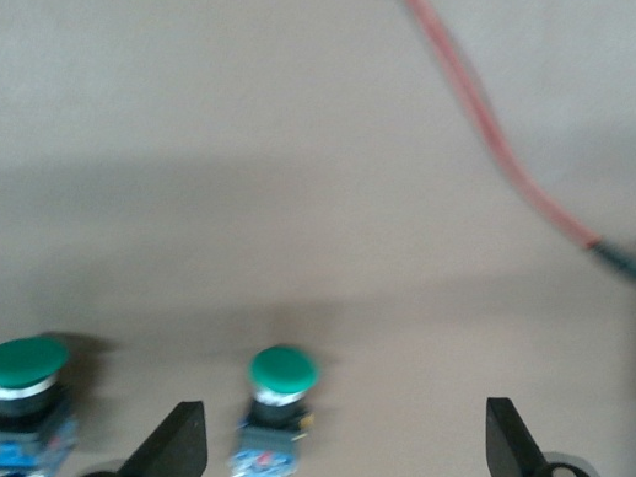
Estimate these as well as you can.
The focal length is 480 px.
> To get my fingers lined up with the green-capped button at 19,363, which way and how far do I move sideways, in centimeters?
Looks like 18.3 cm left.
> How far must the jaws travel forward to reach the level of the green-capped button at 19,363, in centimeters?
Roughly 8.7 cm ahead of the tips.
